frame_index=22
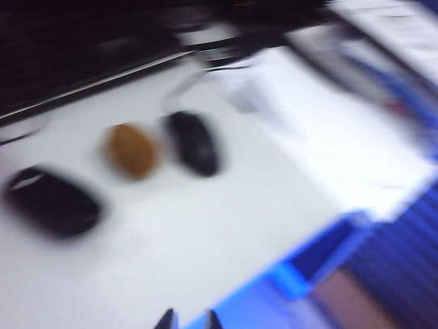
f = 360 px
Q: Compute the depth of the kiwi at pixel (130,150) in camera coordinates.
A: around 411 millimeters
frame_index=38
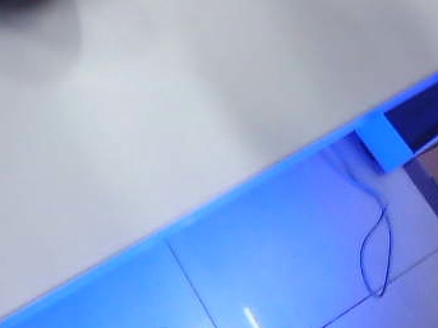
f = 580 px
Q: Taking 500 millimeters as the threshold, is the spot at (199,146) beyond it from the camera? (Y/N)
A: N
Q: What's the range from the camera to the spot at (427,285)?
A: around 1116 millimeters
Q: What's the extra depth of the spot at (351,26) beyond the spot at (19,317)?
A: around 88 millimeters
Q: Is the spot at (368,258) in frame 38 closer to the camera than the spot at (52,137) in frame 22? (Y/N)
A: N
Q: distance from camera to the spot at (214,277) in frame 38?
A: around 1029 millimeters
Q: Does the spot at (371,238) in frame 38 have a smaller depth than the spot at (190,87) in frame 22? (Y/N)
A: N
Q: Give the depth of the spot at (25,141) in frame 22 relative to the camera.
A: around 441 millimeters
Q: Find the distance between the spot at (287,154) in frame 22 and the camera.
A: around 544 millimeters
